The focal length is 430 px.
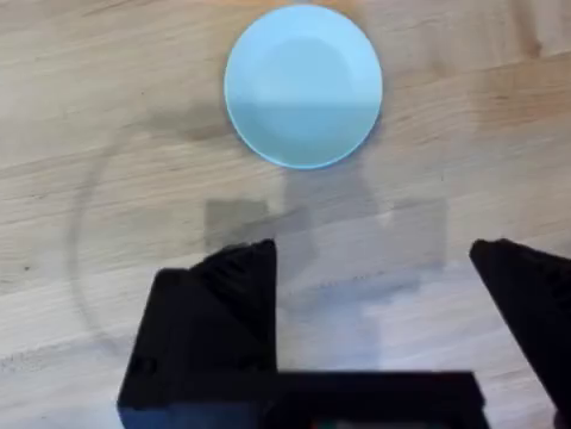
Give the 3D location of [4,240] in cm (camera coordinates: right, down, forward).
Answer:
(-21.0, 1.9, 31.8)

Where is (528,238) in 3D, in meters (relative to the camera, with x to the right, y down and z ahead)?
(0.195, 0.020, 0.351)

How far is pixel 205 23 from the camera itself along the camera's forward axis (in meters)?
0.311

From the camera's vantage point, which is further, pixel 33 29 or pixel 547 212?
pixel 547 212

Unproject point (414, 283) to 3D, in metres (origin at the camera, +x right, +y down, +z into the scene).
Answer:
(0.103, 0.055, 0.349)

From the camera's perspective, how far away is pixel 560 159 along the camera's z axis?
346mm

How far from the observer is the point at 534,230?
352 mm

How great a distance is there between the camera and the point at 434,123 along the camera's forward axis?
334 millimetres

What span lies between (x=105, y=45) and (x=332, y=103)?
0.551ft

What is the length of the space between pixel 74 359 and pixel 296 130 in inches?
9.69

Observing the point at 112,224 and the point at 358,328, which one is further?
the point at 358,328

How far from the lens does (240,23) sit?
313 mm

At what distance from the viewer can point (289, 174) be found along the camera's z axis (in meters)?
0.329

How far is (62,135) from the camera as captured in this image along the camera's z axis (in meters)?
0.312

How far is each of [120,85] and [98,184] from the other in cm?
7.4

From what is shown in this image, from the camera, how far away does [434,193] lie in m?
0.341

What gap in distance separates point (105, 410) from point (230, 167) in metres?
0.217

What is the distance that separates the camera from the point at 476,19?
32.6cm

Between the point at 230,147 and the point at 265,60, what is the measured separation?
0.221ft

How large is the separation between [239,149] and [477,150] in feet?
0.603

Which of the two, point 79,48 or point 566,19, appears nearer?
point 79,48
